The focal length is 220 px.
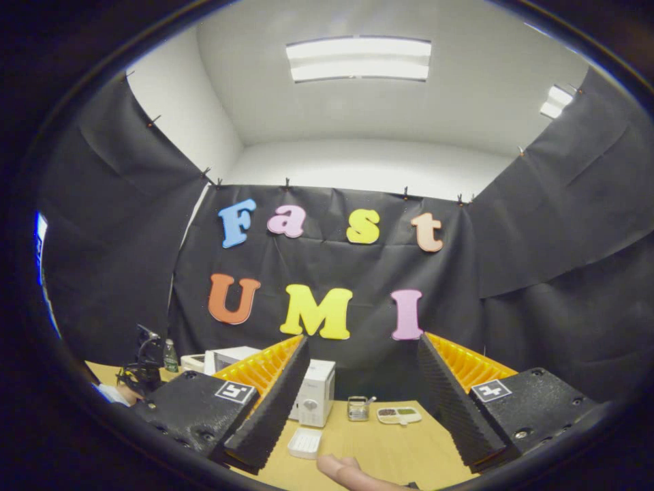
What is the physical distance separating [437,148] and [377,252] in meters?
1.94

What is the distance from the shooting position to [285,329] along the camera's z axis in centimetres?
104.6

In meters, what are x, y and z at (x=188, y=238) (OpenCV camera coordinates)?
(-0.843, -0.052, 1.123)

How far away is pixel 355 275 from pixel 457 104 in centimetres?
226.8

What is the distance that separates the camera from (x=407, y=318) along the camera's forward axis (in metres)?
1.01

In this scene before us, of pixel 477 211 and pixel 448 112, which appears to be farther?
pixel 448 112

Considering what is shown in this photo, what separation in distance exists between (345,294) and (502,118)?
2717mm

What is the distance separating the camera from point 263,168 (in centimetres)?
224.6

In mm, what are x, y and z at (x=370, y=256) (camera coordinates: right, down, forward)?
(245, 72, 1201)

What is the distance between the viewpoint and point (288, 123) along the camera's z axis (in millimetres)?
2200

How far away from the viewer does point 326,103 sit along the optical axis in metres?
1.89

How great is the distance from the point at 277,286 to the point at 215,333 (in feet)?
1.62

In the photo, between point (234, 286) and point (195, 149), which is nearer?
point (234, 286)

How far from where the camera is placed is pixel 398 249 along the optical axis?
1.19 m

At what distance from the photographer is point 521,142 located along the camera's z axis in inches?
63.25

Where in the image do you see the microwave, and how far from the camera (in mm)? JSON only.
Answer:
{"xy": [315, 392], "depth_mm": 507}

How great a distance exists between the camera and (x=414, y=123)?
1970 millimetres

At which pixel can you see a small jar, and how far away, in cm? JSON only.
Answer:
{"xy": [358, 408], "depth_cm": 64.2}

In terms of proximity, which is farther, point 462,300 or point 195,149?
point 195,149

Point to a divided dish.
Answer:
(398, 414)
